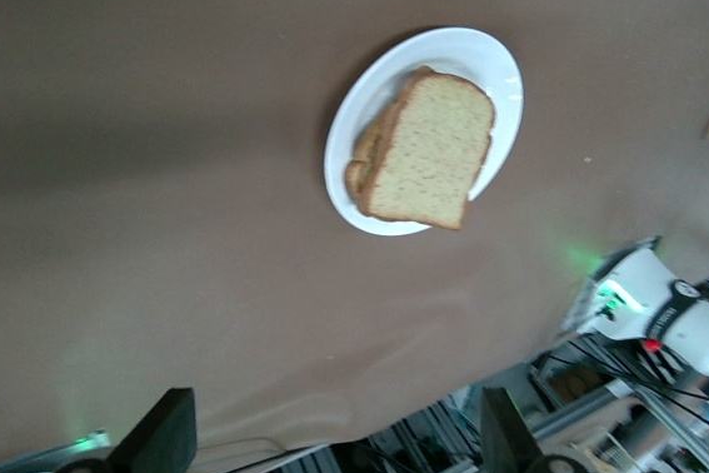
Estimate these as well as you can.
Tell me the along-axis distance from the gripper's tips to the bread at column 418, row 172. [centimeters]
29 centimetres
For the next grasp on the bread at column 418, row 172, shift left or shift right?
right
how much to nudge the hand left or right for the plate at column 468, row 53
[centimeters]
right 10 centimetres
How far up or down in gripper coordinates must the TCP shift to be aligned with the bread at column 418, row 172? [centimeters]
up 8 centimetres
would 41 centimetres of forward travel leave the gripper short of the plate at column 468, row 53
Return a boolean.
false
